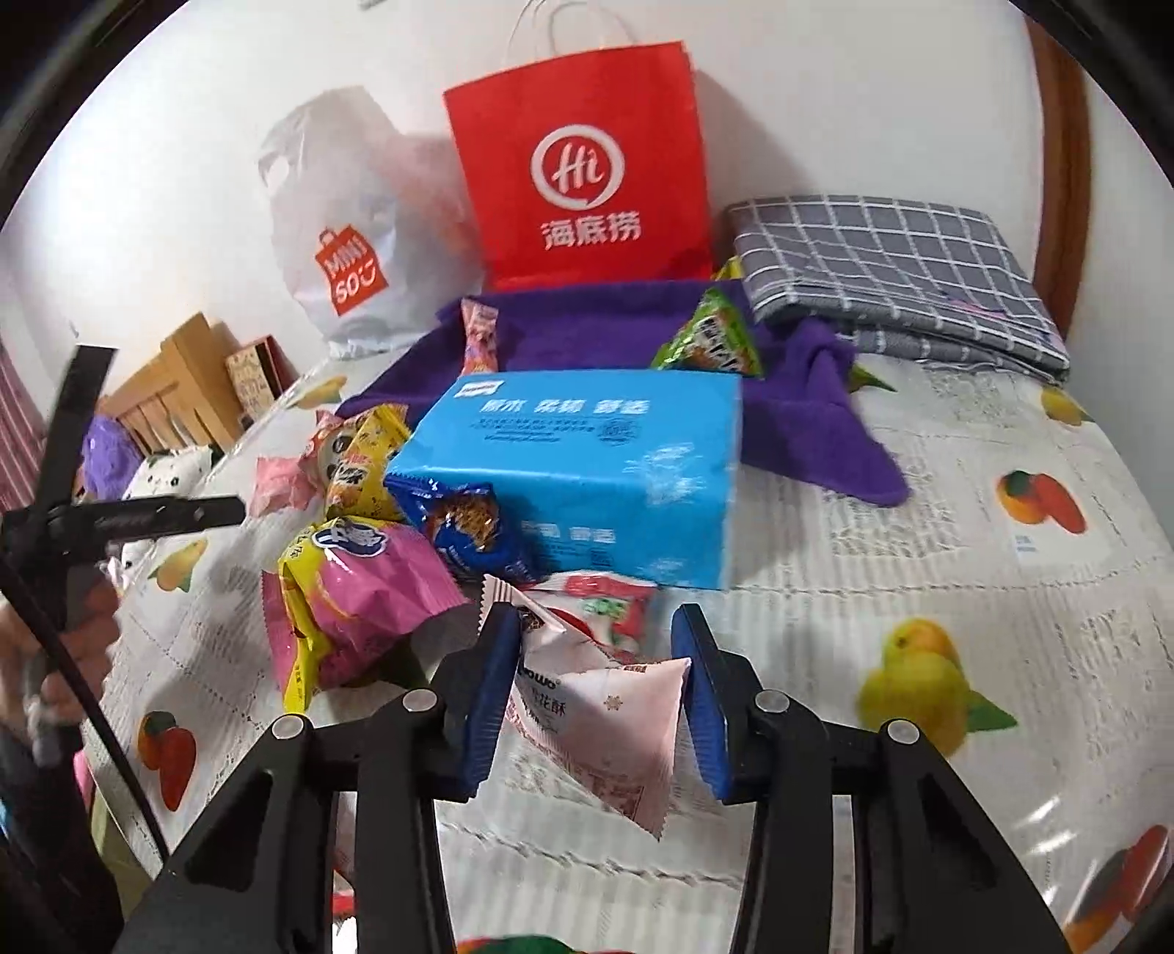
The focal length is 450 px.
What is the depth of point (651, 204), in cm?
34.0
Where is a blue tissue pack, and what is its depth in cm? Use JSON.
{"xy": [613, 468], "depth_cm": 16.6}
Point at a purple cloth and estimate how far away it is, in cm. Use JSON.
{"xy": [800, 425], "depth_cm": 21.4}
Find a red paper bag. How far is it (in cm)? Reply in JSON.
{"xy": [580, 153], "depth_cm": 31.4}
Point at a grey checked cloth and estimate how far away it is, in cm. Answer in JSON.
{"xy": [910, 279], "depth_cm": 30.2}
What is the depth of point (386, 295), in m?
0.413
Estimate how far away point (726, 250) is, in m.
0.413
